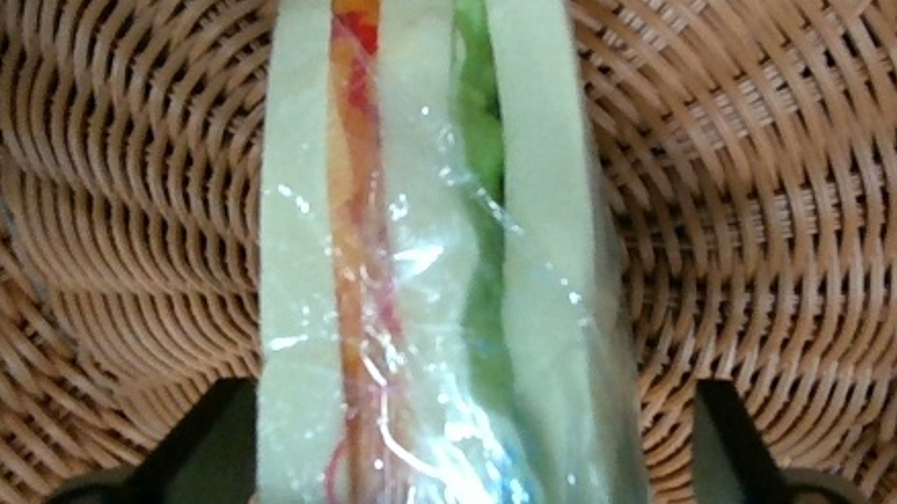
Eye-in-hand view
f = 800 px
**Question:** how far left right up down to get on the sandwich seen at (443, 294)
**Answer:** left by 1 millimeter / up by 41 millimeters

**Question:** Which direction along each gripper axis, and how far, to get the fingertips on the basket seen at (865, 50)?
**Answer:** right by 72 millimeters / up by 71 millimeters / back by 7 millimeters

